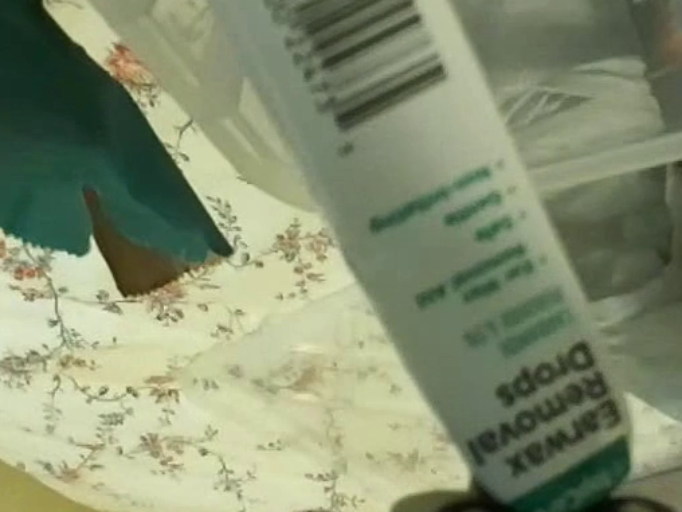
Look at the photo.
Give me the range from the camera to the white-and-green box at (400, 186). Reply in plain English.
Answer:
Approximately 12.3 cm.
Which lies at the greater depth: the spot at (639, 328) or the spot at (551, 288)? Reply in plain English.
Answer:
The spot at (639, 328) is farther.
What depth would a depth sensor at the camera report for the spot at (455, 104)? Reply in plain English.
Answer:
Roughly 12.3 cm.
